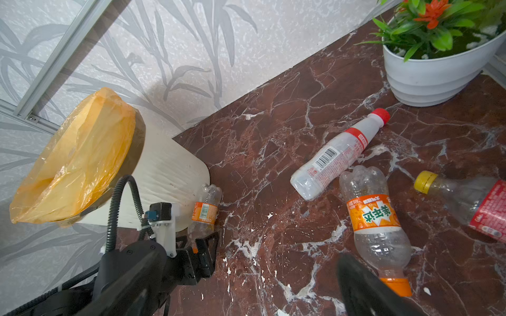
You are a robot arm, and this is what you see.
(1) Suppose the gripper picks items starting from the bottom of the frame and working up. Which of the orange-label bottle at (371, 211) or the flowerpot does it pick second?
Solution: the flowerpot
(2) To push the orange-label bottle at (371, 211) off the nearer of the photo's left and right edges, which side of it do I poke, left or right?
Solution: left
(3) Which way, right or left, should a helper shove the flowerpot, as seen by the camera, so the gap between it and the gripper shrinks?
Solution: left
(4) In a y-up frame laid over the photo, is the y component of the offset vector from the flowerpot toward the orange-label bottle at (371, 211) positive or negative?
Solution: negative
(5) Which of the gripper's sides, right or left, faces away from the flowerpot from the wrist camera's view?
Solution: left
